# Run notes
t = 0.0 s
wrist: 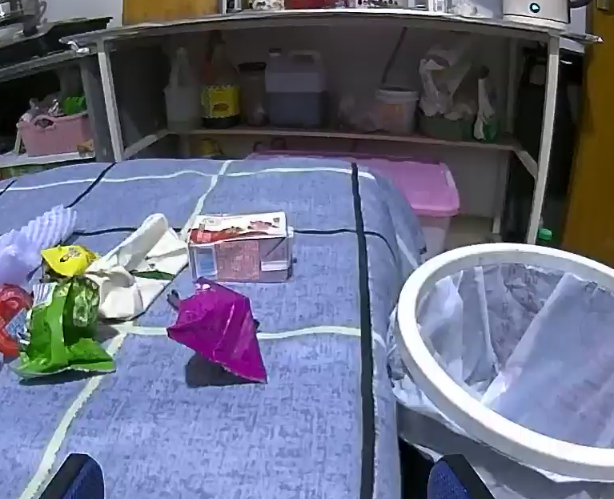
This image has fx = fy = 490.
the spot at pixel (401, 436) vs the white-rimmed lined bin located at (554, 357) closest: spot at pixel (401, 436)
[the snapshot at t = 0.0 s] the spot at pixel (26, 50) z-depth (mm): 1070
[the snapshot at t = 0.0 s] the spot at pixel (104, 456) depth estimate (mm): 211
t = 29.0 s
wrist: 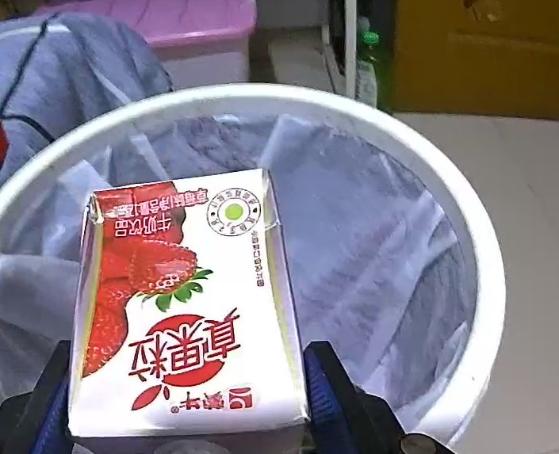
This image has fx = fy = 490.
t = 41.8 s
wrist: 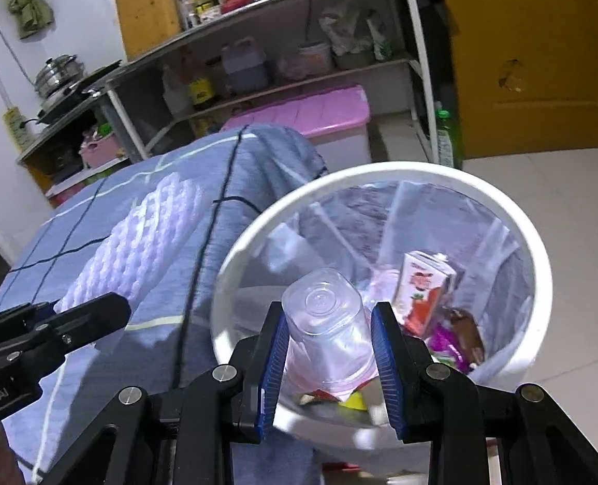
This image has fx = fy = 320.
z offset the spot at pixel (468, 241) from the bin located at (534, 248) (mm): 82
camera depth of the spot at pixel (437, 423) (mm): 62
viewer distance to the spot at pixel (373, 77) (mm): 1176
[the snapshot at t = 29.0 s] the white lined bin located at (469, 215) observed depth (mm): 206
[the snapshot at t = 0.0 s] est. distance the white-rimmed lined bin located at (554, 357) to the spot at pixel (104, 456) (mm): 385
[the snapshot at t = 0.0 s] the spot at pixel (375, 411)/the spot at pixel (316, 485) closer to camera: spot at pixel (316, 485)
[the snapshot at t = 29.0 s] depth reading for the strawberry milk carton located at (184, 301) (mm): 107
